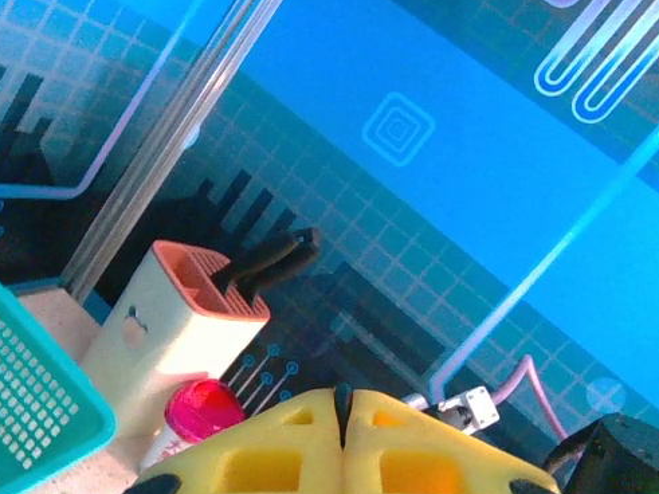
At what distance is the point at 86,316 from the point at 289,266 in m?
0.355

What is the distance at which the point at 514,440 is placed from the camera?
65.4 centimetres

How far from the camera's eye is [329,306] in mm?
715

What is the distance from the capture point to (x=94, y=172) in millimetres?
701

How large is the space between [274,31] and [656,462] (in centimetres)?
64.2

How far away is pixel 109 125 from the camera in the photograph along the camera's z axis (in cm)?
66.3

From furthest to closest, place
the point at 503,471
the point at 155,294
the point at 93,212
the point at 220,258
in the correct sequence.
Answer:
the point at 93,212 → the point at 220,258 → the point at 155,294 → the point at 503,471

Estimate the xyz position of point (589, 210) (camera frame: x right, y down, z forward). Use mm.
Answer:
(304, -43, 603)

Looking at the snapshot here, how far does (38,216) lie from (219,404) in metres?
0.342

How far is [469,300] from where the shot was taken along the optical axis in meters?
0.657

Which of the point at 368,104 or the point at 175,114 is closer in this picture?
the point at 368,104

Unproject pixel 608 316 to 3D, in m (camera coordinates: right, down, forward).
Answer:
(0.328, 0.081, 0.609)

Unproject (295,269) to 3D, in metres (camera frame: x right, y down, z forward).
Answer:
(-0.038, 0.025, 0.595)

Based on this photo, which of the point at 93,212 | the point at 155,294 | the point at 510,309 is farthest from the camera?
the point at 93,212

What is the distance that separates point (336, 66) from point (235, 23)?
0.148 m

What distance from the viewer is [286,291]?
73.2 centimetres

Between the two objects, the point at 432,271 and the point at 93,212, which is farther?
the point at 93,212

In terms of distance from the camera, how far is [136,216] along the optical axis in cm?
78.5

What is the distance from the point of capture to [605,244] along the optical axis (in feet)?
1.974

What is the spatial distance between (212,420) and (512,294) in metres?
0.380

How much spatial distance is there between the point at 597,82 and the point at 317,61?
344 millimetres

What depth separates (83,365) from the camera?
644mm
